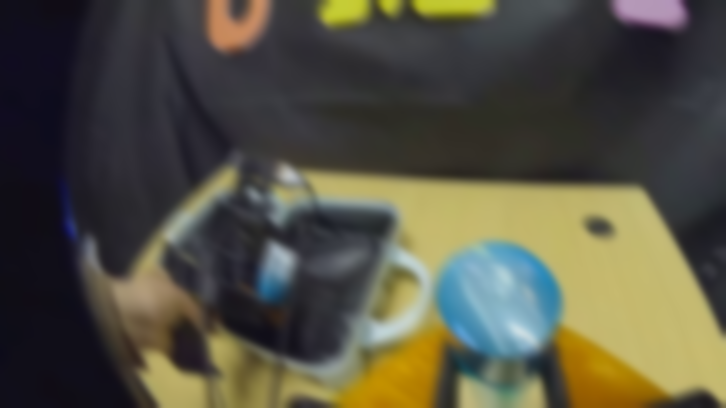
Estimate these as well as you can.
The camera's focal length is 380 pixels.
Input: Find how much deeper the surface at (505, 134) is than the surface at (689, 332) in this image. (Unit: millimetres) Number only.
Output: 365
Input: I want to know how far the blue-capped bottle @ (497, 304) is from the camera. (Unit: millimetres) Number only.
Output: 86
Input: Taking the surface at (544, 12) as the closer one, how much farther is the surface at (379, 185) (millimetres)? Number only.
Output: 310
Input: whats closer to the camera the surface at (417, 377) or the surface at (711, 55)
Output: surface at (417, 377)
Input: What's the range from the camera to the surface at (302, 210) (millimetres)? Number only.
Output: 712
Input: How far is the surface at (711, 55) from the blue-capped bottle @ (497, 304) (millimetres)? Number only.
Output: 846
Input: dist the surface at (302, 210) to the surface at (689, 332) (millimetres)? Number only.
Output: 700
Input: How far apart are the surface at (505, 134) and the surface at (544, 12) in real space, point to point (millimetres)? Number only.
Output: 299
